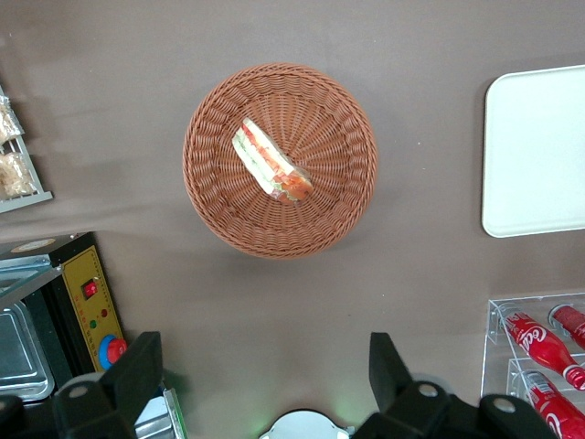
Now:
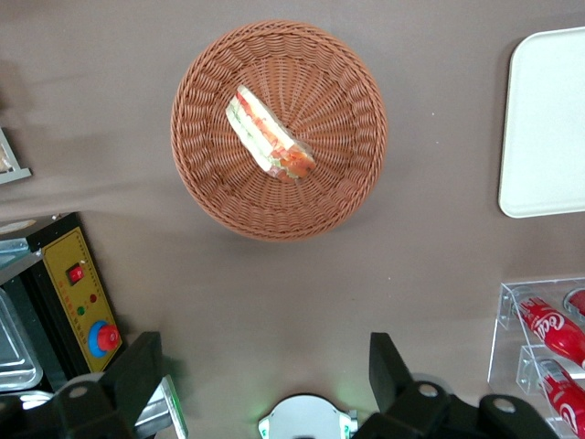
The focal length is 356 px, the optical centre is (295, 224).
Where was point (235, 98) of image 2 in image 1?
[241, 129]
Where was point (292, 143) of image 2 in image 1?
[292, 169]
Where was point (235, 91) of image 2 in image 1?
[241, 123]
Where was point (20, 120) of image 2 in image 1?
[46, 148]
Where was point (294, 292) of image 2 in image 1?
[294, 308]
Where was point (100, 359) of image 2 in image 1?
hidden
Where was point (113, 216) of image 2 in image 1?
[126, 235]
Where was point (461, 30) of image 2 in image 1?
[441, 71]
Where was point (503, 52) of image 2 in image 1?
[478, 90]
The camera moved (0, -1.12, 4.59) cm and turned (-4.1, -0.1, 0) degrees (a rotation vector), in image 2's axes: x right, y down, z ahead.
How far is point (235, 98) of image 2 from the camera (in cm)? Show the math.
Same point in image 1: (241, 129)
Lens distortion: small
Without the rotation = (241, 129) rotated by (4.1, 0.1, 0) degrees = (240, 101)
Shift in x = 240 - 235 = 5 px, too small to triangulate
Estimated depth ≈ 48.8 cm
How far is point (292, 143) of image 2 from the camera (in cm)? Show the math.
Same point in image 1: (292, 169)
Lens distortion: small
Without the rotation = (292, 169) rotated by (4.1, 0.1, 0) degrees = (293, 143)
Shift in x = 293 - 292 = 1 px, too small to triangulate
Estimated depth ≈ 41.1 cm
